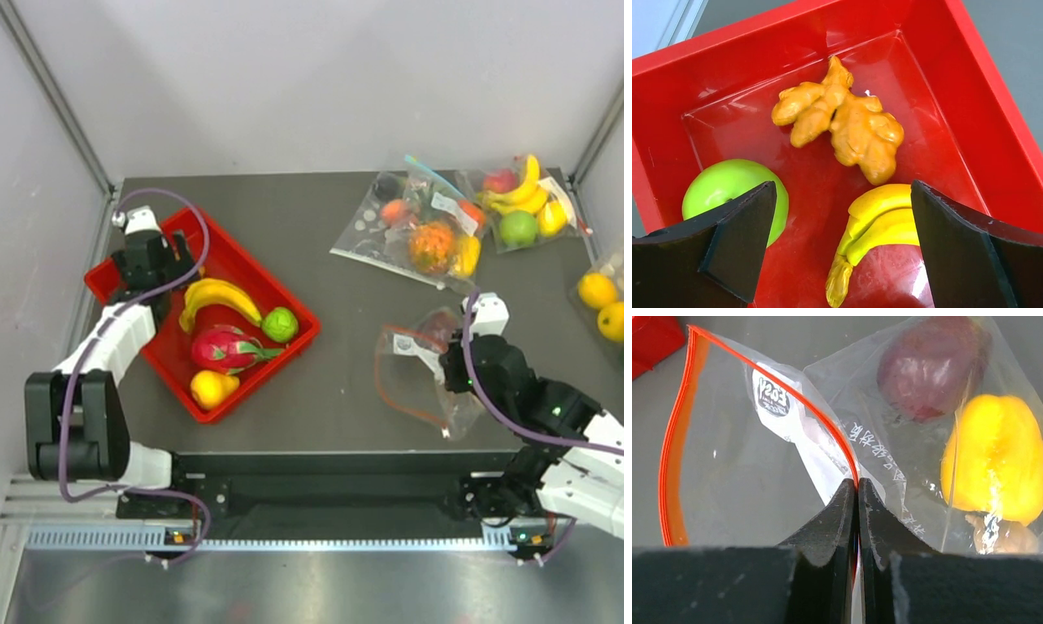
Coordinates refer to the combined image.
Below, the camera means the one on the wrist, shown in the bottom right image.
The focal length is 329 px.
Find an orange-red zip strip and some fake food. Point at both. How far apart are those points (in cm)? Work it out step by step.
Orange-red zip strip: at (675, 429), depth ≈ 32.4 cm
Fake food: at (966, 420), depth ≈ 23.7 cm
Offset across the image ≈ 26.2 cm
Depth offset = 32.4 − 23.7 = 8.7 cm
Straight-line distance = √(offset across the image² + depth offset²) = √(26.2² + 8.7²) = 27.6 cm
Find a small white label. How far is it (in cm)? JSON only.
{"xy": [772, 395], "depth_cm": 17.1}
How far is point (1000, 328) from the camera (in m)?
0.287
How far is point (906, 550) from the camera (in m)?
0.074
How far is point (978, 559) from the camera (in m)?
0.033
